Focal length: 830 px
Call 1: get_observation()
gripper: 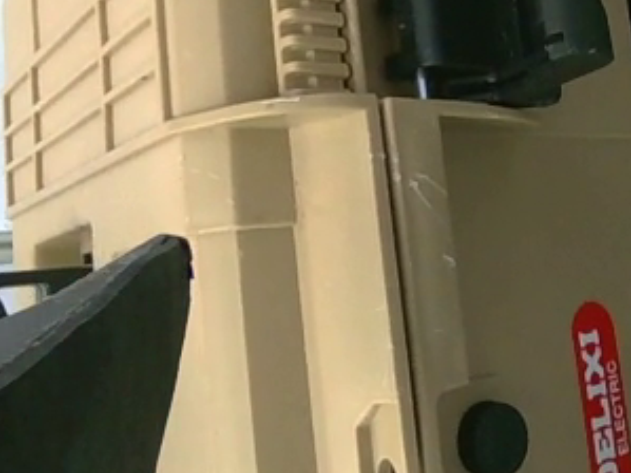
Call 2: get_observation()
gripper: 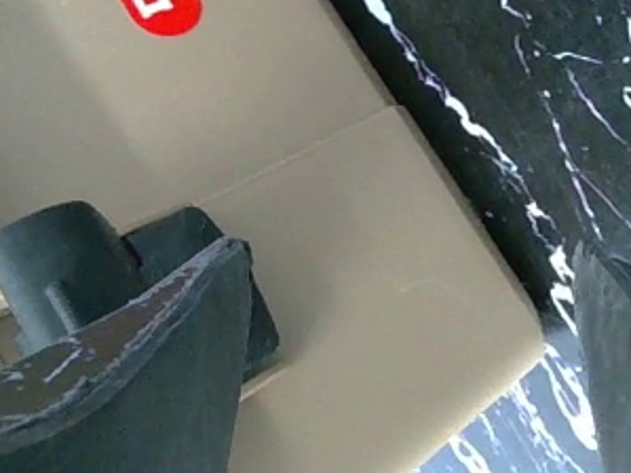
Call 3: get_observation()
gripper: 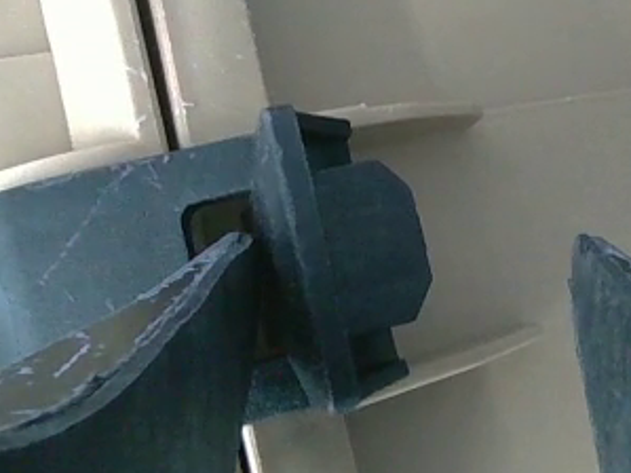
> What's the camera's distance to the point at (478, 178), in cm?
20.5
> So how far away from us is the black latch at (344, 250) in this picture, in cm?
14.3
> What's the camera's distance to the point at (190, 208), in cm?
14.9
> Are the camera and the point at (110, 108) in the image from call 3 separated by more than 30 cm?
No.
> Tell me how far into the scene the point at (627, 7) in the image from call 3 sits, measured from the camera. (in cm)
24.0
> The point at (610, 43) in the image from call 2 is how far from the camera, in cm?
20.7
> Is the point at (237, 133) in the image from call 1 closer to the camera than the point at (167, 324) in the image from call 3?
No.
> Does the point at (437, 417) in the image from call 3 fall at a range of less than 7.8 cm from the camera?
No.
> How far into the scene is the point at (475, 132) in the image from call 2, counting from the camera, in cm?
28.2
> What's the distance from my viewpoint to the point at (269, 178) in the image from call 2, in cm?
27.7
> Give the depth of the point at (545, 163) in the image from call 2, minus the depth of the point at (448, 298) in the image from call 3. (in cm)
6.1
